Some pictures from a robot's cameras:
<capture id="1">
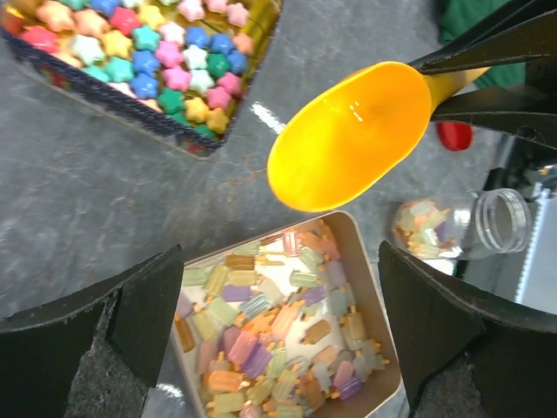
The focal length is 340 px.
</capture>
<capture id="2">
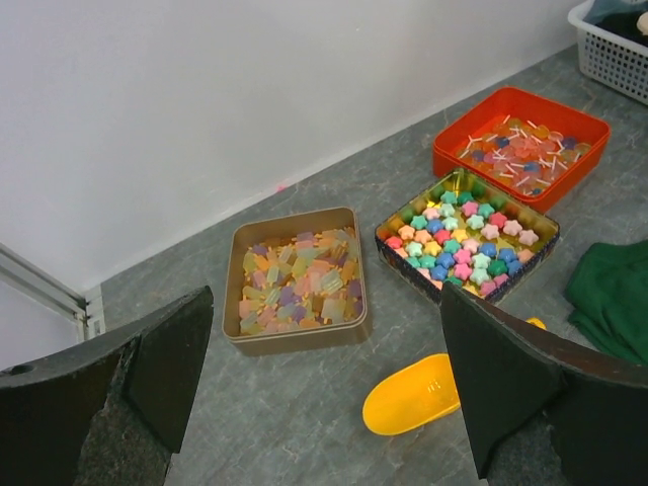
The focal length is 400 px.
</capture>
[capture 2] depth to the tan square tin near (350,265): 56 centimetres
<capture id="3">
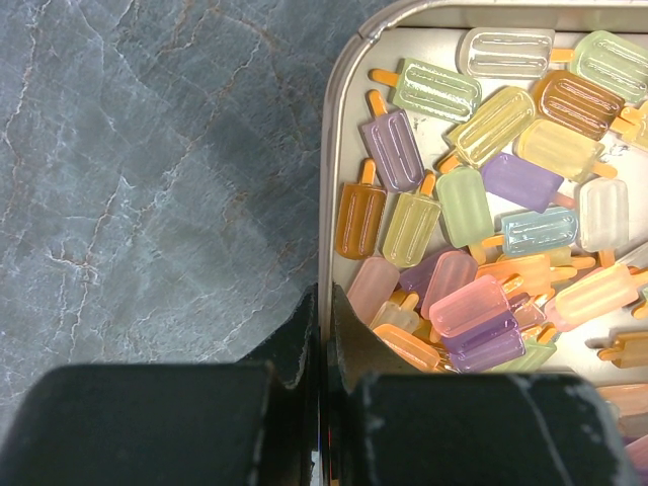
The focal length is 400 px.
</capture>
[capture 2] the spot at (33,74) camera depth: 45 centimetres
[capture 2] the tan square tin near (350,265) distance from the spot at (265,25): 34 centimetres
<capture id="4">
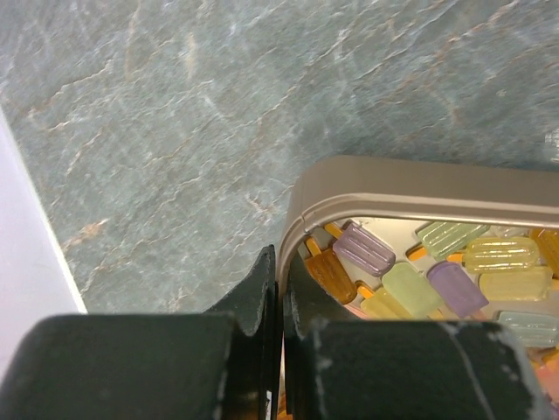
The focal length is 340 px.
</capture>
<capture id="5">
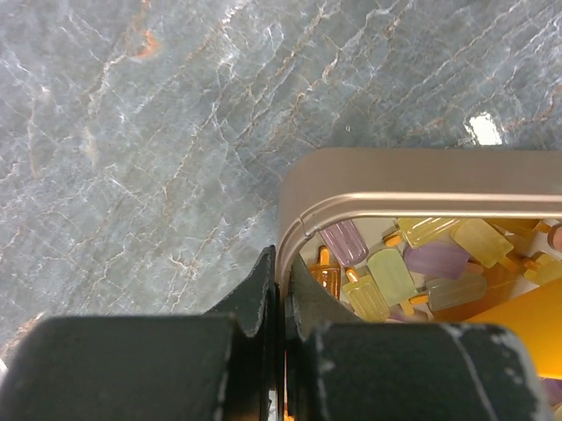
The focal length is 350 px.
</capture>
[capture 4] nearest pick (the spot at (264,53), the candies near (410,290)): the candies near (410,290)
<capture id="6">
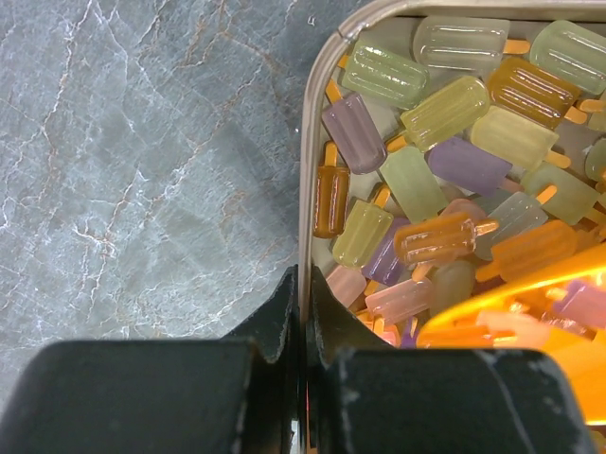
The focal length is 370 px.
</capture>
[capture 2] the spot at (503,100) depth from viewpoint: 65 centimetres
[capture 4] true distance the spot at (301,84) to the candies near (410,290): 12 centimetres
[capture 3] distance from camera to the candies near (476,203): 14 centimetres
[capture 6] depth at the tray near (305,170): 13 centimetres
